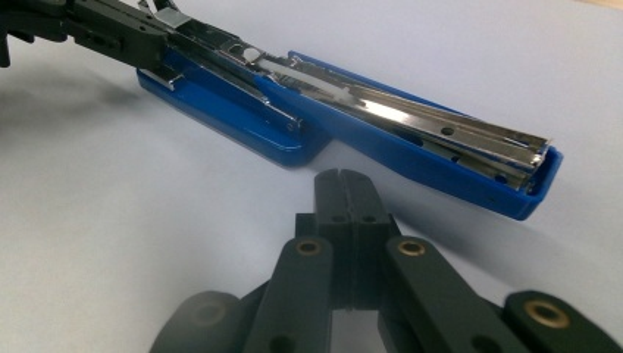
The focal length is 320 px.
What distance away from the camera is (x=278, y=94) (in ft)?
0.448

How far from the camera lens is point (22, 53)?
232 millimetres

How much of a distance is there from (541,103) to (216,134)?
16.4cm

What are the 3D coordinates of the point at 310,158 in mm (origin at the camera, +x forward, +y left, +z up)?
(146, 0, 8)

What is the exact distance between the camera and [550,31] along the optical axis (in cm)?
19.6

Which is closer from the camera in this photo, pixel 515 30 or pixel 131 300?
pixel 131 300

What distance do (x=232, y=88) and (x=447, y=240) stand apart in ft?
0.387

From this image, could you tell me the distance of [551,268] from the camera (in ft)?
0.359

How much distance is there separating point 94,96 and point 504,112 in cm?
23.1

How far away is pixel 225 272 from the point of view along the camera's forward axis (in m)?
0.119

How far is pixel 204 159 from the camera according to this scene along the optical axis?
154 millimetres

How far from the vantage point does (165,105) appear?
181 millimetres

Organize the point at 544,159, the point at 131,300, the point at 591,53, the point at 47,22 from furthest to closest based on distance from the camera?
the point at 591,53 > the point at 47,22 > the point at 131,300 > the point at 544,159

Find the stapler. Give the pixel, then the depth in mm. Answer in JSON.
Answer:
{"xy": [412, 140], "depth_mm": 109}

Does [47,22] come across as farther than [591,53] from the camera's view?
No

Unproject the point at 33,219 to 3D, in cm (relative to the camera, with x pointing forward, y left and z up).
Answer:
(14.1, 12.3, -1.9)

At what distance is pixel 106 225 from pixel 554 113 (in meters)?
0.212

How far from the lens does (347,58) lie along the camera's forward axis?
0.196 metres
